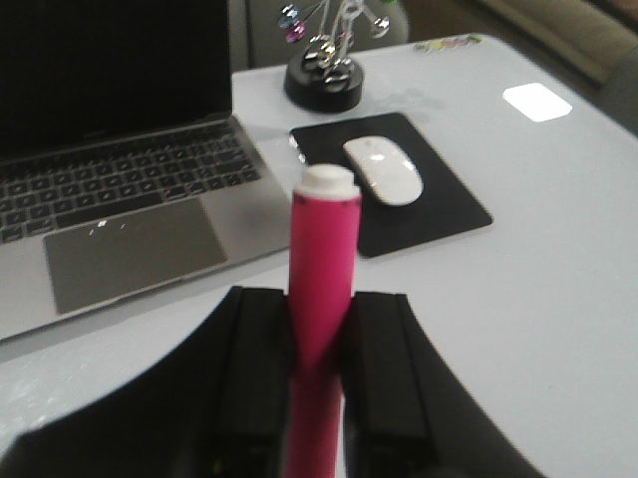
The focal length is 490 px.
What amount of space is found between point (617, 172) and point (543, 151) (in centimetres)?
9.2

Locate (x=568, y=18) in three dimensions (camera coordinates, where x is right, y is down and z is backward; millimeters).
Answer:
(574, -458, -1137)

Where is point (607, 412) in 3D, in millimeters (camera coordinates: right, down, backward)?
(227, 155, -389)

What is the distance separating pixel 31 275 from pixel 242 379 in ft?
1.25

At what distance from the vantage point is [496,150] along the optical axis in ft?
2.04

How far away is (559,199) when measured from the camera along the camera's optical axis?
1.868ft

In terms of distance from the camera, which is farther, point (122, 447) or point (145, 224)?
point (145, 224)

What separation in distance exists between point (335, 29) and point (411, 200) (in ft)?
0.81

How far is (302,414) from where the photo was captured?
0.11 metres

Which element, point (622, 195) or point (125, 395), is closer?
point (125, 395)

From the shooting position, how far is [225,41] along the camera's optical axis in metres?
0.53

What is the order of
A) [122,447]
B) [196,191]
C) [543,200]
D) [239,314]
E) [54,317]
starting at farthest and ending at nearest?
1. [543,200]
2. [196,191]
3. [54,317]
4. [239,314]
5. [122,447]

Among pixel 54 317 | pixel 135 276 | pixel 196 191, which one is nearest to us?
pixel 54 317

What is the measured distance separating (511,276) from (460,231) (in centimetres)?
6.7

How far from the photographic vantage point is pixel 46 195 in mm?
458

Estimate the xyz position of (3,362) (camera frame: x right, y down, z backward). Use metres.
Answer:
(-0.228, 0.105, -0.355)

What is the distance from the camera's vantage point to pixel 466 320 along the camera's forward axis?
0.43 m

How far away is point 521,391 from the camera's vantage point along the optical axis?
0.39m

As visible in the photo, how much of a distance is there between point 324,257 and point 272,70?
0.62 metres

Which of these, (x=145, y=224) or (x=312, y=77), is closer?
(x=145, y=224)

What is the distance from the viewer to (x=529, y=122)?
0.68 meters

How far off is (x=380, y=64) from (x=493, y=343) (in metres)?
0.47

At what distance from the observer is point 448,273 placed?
469 millimetres
